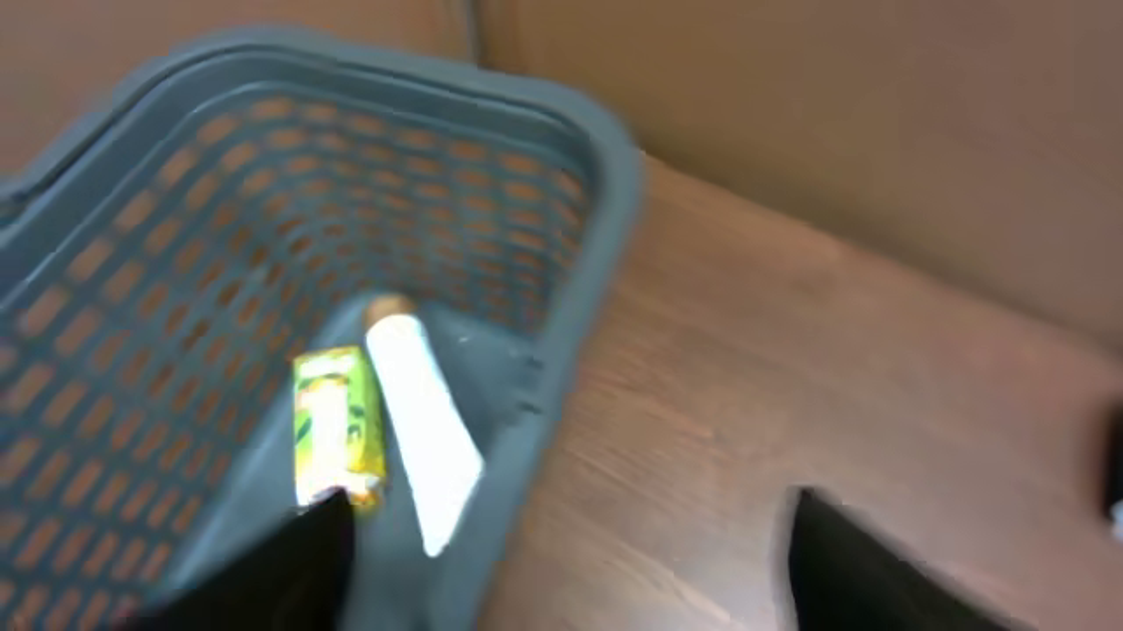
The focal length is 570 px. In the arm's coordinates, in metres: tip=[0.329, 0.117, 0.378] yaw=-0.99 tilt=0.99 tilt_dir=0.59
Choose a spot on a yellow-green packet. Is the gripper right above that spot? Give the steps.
Yellow-green packet: at (334, 421)
Spot straight below the gripper: (564, 620)
Error right in the picture ≈ -0.178 m
Error up in the picture ≈ 0.131 m
Picture right, in the arm's axes = (cos(yaw), sin(yaw)) = (cos(-0.99), sin(-0.99)) = (0.549, -0.836)
Picture up, in the arm's axes = (-sin(yaw), cos(yaw)) = (0.836, 0.549)
Move = error right * picture right + error up * picture up = -0.178 * (0.549, -0.836) + 0.131 * (0.836, 0.549) = (0.012, 0.221) m
Goal = tip + move = (0.329, 0.117) + (0.012, 0.221) = (0.341, 0.338) m
Length of the move = sqrt(0.012^2 + 0.221^2) = 0.221 m
Lined up (within 0.02 m)? 0.221 >= 0.02, so no
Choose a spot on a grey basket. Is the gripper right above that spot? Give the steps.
Grey basket: at (579, 193)
Spot straight below the gripper: (564, 620)
Error right in the picture ≈ 0.007 m
Error up in the picture ≈ 0.204 m
Picture right, in the arm's axes = (cos(yaw), sin(yaw)) = (cos(-0.99), sin(-0.99)) = (0.549, -0.836)
Picture up, in the arm's axes = (-sin(yaw), cos(yaw)) = (0.836, 0.549)
Move = error right * picture right + error up * picture up = 0.007 * (0.549, -0.836) + 0.204 * (0.836, 0.549) = (0.174, 0.106) m
Goal = tip + move = (0.329, 0.117) + (0.174, 0.106) = (0.503, 0.223) m
Length of the move = sqrt(0.174^2 + 0.106^2) = 0.204 m
Lined up (within 0.02 m)? 0.204 >= 0.02, so no
